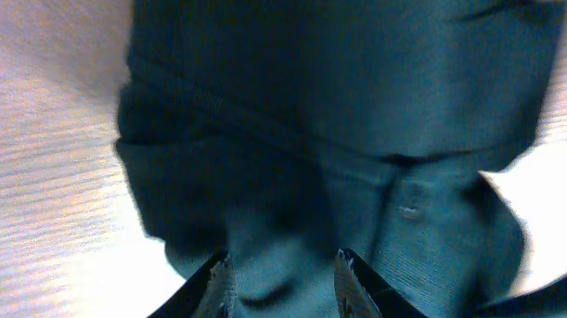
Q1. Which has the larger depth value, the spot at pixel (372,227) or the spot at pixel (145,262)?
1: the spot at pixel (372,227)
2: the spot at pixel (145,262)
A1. 1

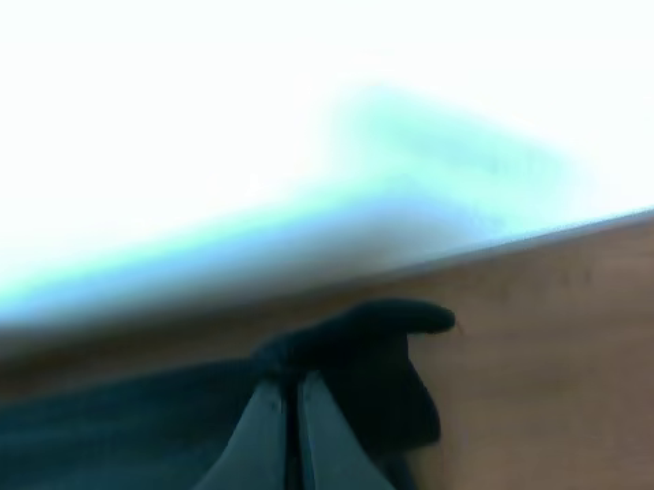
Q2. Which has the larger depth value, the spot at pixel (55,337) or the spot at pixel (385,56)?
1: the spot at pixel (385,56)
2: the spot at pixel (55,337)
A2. 2

